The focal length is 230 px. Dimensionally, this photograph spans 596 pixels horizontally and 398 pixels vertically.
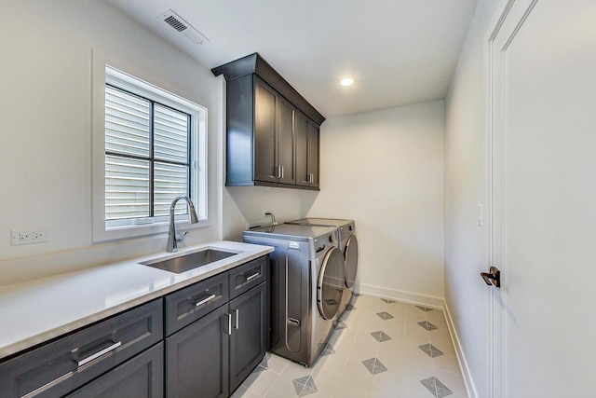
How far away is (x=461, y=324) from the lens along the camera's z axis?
1.74 m

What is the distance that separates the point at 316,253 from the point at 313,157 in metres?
1.66

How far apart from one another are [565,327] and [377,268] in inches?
95.0

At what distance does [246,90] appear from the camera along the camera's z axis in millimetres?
1939

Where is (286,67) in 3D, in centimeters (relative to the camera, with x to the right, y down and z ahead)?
(-10, -114, 199)

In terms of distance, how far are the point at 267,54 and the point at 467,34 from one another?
1403 millimetres

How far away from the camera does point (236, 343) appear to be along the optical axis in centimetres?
143

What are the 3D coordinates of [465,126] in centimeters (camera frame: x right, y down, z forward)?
(115, -50, 157)

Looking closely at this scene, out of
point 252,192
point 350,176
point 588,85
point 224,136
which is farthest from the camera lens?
point 350,176

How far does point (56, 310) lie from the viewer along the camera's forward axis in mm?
807

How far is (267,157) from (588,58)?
6.03 feet

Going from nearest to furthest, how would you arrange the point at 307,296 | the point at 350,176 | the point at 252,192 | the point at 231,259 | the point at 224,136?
the point at 231,259 < the point at 307,296 < the point at 224,136 < the point at 252,192 < the point at 350,176

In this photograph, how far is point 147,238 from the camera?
1563 mm

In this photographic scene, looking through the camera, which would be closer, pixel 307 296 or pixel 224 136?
pixel 307 296

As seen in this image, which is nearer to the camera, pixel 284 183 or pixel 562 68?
pixel 562 68

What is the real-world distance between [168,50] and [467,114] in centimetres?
215

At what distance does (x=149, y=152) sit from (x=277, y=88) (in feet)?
4.10

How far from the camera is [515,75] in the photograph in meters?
0.90

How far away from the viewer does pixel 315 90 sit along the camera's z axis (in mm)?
2408

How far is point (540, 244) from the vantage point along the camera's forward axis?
734 mm

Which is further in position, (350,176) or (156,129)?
(350,176)

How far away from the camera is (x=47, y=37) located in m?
1.14

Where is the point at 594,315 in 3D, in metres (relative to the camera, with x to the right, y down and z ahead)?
(0.67, 0.26, 0.52)
